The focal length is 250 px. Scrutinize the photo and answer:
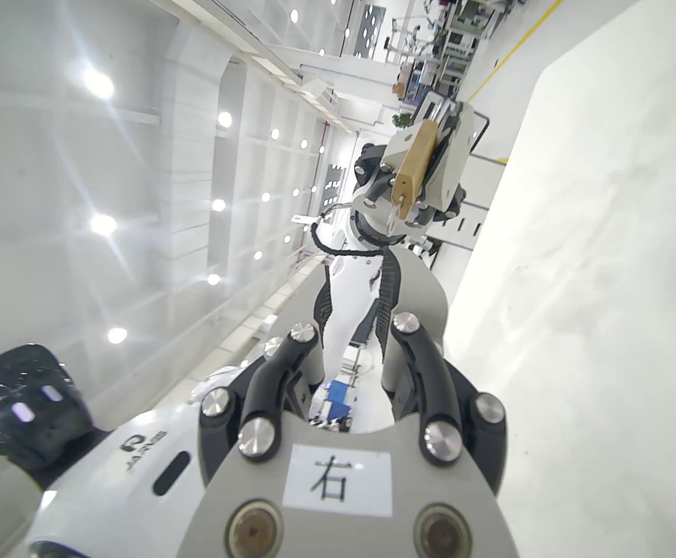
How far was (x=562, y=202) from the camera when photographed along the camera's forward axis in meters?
0.322

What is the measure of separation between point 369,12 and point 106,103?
628.9 centimetres

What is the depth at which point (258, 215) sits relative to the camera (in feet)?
20.722

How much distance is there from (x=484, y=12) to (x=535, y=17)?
1729 mm

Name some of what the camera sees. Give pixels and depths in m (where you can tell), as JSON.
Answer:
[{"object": "small silver key", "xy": [393, 221]}, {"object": "lock", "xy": [412, 161], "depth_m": 0.131}]

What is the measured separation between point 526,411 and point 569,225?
0.752 ft

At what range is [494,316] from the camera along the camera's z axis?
42.3cm

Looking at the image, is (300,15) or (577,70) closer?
(577,70)

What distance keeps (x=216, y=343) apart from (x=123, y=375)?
2306mm

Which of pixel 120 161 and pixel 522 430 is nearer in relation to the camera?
pixel 522 430

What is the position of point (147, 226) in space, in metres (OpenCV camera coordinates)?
(-3.491, -0.668, 4.106)

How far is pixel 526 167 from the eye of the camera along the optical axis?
1.451 ft

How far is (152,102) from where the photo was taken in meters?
3.537

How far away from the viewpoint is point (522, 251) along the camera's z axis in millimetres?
391

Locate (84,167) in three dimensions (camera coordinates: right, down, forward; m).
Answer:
(-3.633, -1.330, 3.050)

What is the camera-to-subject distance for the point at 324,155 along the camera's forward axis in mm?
7310

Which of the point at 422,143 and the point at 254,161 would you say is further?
the point at 254,161

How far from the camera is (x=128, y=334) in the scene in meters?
4.231
